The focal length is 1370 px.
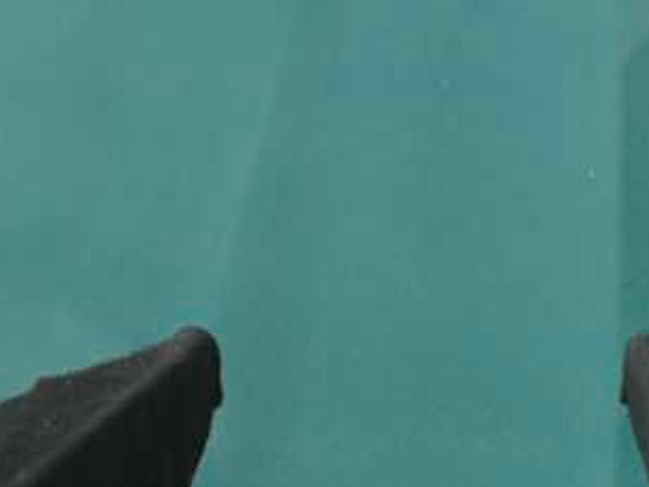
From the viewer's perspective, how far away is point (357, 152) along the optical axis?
0.44m

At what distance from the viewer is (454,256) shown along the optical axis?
1.363 feet

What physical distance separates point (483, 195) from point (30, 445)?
0.33 metres

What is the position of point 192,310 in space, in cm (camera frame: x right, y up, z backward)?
(-3.8, -2.0, -40.2)

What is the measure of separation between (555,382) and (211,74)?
164 millimetres

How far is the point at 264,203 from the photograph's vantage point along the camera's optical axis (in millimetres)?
430

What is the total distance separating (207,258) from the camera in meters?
0.41

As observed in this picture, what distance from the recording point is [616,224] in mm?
423

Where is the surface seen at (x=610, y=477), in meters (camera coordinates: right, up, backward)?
(0.077, -0.063, -0.363)

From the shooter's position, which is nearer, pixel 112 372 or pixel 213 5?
pixel 112 372

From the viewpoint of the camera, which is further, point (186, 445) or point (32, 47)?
point (32, 47)

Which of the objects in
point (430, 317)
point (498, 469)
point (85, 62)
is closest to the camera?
point (498, 469)

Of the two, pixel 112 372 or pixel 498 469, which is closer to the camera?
pixel 112 372

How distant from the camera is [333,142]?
448 mm

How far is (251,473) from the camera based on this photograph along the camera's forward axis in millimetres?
366

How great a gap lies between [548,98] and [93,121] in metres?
0.15

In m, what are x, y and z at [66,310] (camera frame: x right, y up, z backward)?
(-0.074, -0.020, -0.402)

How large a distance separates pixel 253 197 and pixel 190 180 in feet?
0.07

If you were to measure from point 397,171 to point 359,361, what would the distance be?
3.00 inches

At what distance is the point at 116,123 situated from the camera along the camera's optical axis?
1.485 ft

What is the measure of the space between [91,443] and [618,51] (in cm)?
39.2

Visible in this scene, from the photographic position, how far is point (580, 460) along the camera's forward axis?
0.37m

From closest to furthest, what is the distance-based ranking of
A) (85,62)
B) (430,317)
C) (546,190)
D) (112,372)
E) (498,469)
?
(112,372) → (498,469) → (430,317) → (546,190) → (85,62)
